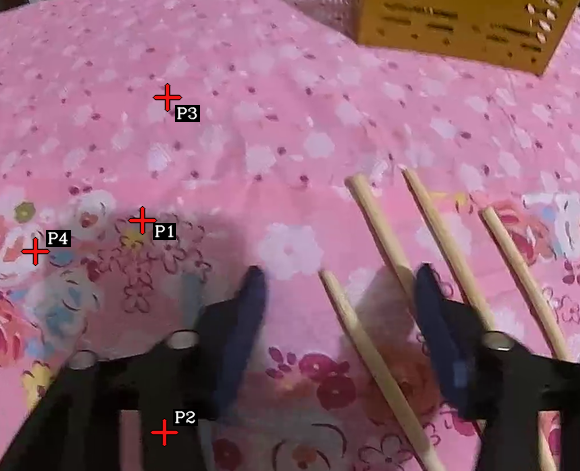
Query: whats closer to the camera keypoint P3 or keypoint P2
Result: keypoint P2
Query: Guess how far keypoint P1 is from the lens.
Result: 5.8 inches
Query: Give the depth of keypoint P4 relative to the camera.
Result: 5.5 inches
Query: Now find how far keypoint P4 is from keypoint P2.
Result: 5.2 inches
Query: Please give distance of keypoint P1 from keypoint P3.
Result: 3.1 inches
